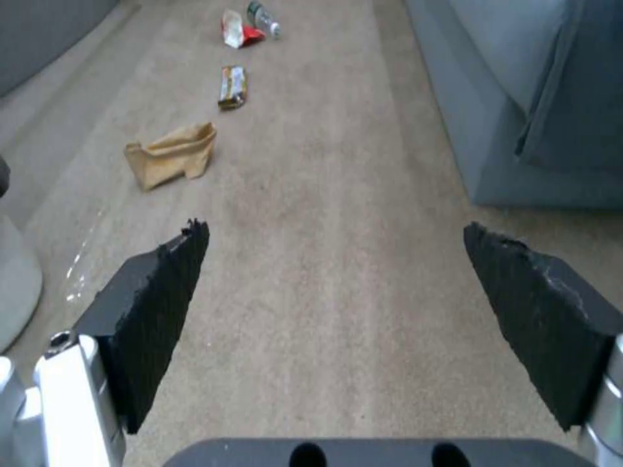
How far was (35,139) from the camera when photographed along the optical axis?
0.801 metres

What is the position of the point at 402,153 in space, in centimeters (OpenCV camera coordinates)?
(20.1, -13.4, 69.7)

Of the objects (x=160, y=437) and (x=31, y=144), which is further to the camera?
(x=31, y=144)

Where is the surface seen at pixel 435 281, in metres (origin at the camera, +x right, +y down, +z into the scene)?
(0.200, 0.058, 0.511)

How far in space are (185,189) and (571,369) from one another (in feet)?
2.249

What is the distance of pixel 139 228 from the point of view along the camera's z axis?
0.611 meters

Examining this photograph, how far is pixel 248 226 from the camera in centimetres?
60.1

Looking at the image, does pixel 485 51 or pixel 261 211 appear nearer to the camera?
pixel 485 51

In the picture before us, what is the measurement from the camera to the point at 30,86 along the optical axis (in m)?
0.963

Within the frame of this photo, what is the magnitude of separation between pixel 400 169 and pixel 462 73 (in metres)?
0.183

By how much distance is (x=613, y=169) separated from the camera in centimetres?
45.3

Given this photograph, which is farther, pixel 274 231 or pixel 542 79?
pixel 274 231

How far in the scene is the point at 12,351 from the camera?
47.9cm

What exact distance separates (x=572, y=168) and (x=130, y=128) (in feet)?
3.049

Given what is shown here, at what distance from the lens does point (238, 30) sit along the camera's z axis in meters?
1.032

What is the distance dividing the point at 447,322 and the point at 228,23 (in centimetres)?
97.8

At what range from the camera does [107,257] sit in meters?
0.573

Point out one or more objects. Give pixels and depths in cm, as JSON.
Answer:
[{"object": "shiny wrapper", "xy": [233, 85], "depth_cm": 88.3}, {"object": "crumpled brown paper bag", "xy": [172, 154], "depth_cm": 67.6}, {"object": "red-and-white pack", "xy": [237, 29], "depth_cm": 103.1}, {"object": "small bottle", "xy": [263, 18], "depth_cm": 106.3}]
